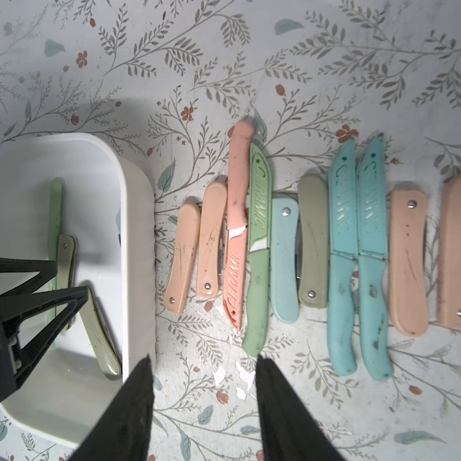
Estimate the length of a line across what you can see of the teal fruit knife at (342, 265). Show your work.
True size ≈ 16.9 cm
Endpoints: (342, 375), (343, 145)
Size in the image = √((343 − 342)² + (375 − 145)²) = 230 px
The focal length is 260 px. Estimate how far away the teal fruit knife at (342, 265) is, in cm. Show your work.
Distance = focal length × true size / size in the image = 260 × 16.9 / 230 = 19.1 cm
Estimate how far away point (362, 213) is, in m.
0.20
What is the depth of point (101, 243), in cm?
28.0
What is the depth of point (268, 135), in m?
0.22
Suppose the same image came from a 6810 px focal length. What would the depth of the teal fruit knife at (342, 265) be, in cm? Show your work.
Distance = focal length × true size / size in the image = 6810 × 16.9 / 230 = 500.4 cm
